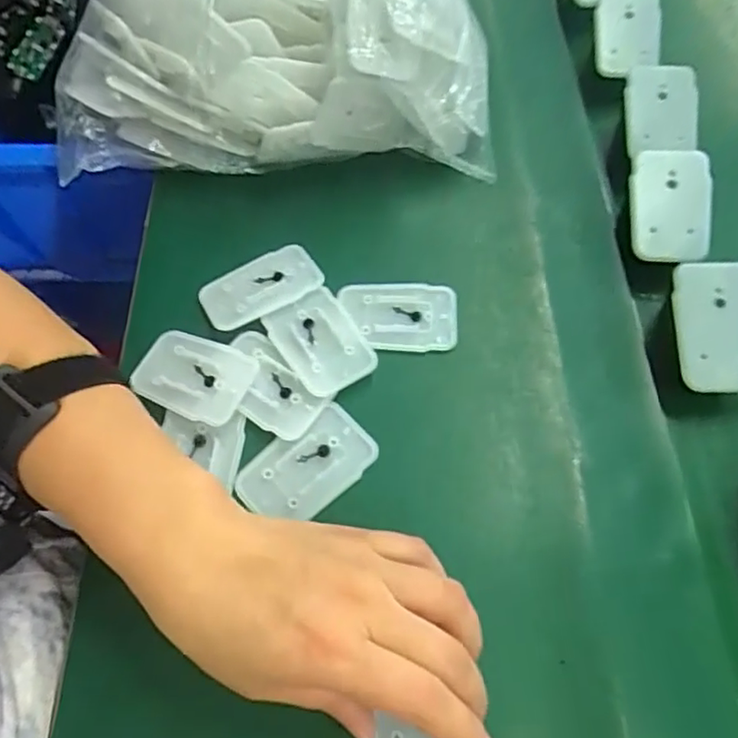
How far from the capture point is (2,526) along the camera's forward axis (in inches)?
9.80

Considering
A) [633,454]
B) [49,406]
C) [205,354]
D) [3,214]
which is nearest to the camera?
[49,406]

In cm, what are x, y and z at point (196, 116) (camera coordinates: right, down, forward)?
(-10.6, -15.5, 36.9)

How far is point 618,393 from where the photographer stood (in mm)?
317

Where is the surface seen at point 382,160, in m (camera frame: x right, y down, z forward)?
(0.009, -0.133, 0.385)

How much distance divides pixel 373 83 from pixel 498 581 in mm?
274

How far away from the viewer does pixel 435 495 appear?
29.9cm

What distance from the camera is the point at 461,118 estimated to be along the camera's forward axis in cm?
36.6

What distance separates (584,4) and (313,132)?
22.6cm

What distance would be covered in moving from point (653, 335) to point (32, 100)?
0.523 meters

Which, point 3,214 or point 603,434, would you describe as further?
point 3,214

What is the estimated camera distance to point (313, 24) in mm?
364

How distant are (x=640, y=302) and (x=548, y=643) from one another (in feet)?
0.659

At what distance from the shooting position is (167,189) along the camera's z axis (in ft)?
1.315

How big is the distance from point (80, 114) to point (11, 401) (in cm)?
20.2

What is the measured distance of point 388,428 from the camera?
0.319 metres

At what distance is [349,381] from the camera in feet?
1.063

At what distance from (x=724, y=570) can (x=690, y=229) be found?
0.181 meters

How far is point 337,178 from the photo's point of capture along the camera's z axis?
0.390 meters

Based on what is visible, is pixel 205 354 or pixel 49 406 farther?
pixel 205 354

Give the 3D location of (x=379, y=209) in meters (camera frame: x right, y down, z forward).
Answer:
(0.007, -0.108, 0.407)

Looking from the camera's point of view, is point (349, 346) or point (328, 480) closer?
point (328, 480)

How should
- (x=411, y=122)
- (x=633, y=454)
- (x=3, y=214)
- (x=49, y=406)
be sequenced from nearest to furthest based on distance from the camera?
1. (x=49, y=406)
2. (x=633, y=454)
3. (x=411, y=122)
4. (x=3, y=214)
